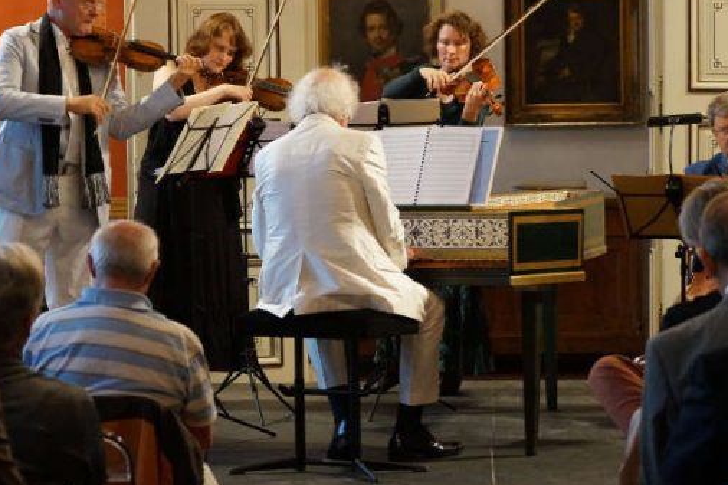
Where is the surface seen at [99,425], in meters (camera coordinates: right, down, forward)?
(-0.45, 0.31, 4.37)

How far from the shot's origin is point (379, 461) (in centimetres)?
840

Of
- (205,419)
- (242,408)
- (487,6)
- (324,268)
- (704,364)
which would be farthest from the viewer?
(487,6)

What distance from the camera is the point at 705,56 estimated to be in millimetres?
11454

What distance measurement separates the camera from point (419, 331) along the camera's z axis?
8347mm

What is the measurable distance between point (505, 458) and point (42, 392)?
14.1 feet

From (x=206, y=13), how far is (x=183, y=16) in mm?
110

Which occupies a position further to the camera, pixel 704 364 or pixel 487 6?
pixel 487 6

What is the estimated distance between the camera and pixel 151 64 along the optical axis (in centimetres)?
883

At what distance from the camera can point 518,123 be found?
14008 millimetres

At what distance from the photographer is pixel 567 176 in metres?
14.1

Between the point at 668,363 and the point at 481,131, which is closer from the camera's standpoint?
the point at 668,363

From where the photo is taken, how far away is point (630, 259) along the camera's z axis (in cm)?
1275

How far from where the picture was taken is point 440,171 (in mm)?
8545

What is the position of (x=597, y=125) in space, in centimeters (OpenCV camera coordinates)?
(129, -65, 1402)

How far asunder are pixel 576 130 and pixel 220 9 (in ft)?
10.4

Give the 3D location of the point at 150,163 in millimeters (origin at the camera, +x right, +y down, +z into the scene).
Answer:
(-778, -288, 9260)

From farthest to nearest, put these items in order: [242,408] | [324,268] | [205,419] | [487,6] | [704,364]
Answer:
1. [487,6]
2. [242,408]
3. [324,268]
4. [205,419]
5. [704,364]

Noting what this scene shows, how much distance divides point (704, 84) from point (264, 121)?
334 cm

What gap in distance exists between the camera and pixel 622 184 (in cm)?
872

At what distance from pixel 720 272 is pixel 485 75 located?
17.0 feet

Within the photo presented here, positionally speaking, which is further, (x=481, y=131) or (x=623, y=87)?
(x=623, y=87)

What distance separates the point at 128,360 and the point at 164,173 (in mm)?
3155
